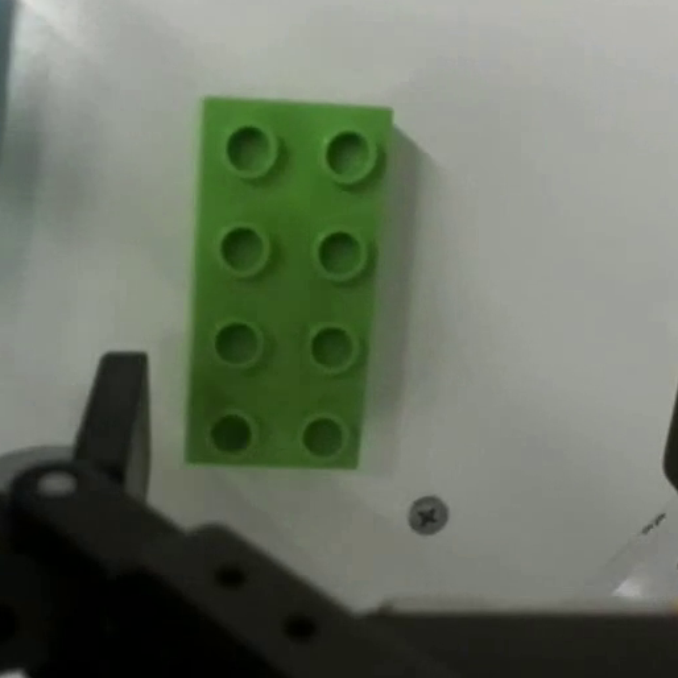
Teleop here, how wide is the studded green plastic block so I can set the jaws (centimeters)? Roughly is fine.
3 centimeters.
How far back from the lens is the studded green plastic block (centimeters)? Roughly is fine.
17 centimeters.
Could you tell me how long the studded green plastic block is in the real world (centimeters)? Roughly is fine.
6 centimeters.
